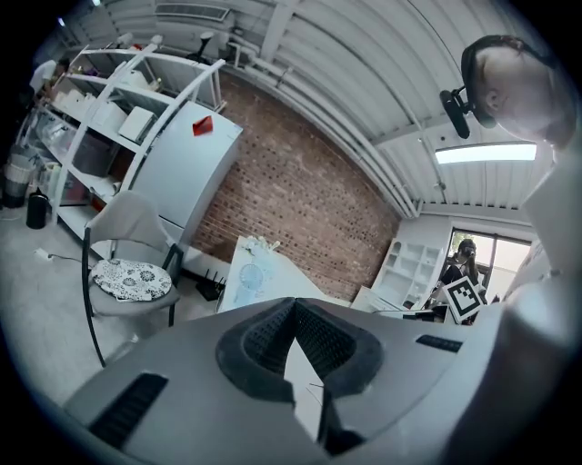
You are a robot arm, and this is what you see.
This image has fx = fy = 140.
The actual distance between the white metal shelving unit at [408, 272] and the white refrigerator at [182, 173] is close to 134.0 inches.
